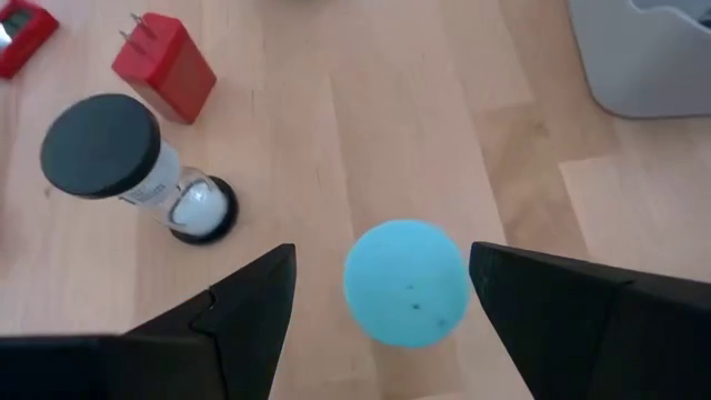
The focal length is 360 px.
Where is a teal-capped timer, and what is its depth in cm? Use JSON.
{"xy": [408, 287], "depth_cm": 12.5}
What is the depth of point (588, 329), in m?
0.062
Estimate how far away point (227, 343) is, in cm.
6.2
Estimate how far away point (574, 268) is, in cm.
7.5
